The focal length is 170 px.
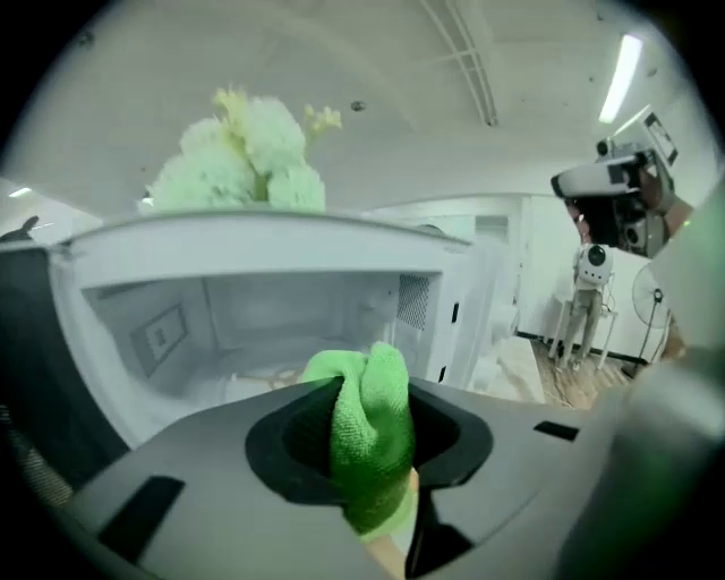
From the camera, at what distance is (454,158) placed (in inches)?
90.77

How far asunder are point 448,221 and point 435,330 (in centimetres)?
514.8

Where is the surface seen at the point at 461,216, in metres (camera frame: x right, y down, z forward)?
(2.641, -2.023, 4.084)

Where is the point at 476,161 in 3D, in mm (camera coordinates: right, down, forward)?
(1842, -2142, 2118)

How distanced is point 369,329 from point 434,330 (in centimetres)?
14.4

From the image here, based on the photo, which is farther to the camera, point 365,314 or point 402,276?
point 365,314

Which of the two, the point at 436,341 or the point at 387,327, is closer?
the point at 436,341

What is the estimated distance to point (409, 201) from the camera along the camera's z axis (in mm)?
3033

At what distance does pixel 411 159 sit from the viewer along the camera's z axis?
2750 millimetres

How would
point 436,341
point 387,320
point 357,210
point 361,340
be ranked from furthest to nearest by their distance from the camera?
point 357,210 → point 361,340 → point 387,320 → point 436,341

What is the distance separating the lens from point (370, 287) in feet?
0.914

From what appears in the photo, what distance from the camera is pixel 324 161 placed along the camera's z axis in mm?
3601

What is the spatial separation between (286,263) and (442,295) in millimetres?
138

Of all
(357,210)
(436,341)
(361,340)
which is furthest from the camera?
(357,210)

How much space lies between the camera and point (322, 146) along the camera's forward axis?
10.033 feet

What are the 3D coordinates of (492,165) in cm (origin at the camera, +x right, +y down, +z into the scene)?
(204.3, -200.8, 199.1)

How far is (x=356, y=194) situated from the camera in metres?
3.761

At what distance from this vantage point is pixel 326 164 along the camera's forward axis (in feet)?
12.245

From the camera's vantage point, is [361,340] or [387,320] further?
[361,340]

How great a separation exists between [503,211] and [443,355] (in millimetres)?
4856

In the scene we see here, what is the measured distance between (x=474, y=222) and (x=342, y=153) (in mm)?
3734

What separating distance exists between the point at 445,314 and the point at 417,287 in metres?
0.042

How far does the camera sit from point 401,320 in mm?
213
